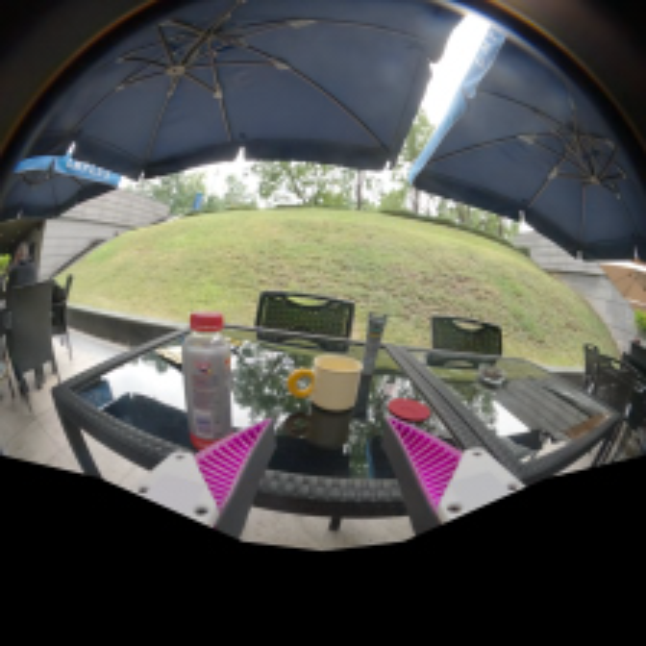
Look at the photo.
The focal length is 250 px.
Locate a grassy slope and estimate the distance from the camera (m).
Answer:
[318, 255], 4.03 m
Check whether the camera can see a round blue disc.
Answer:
No.
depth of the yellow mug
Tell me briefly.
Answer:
Approximately 0.42 m.
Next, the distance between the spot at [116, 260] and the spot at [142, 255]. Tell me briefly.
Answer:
Approximately 0.79 m.
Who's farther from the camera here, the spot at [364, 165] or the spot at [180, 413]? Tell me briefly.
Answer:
Farther: the spot at [364, 165]
